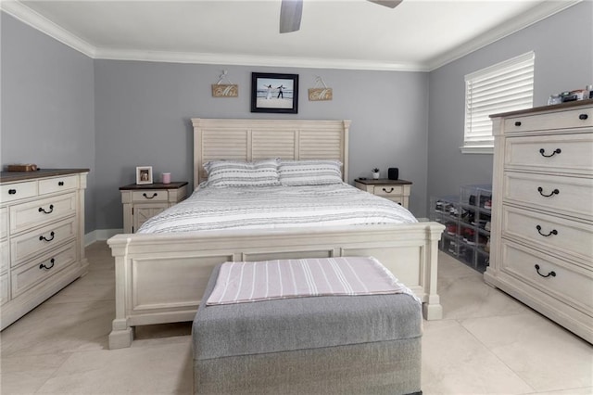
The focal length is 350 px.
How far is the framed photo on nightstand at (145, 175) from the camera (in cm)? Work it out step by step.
Opposite edges: (144, 166), (144, 184)
Actual size ≈ 21.3 cm
Size in pixels = 184 - 166 = 18 px
Depth = focal length × actual size / size in pixels = 350 × 21.3 / 18 = 414.2 cm
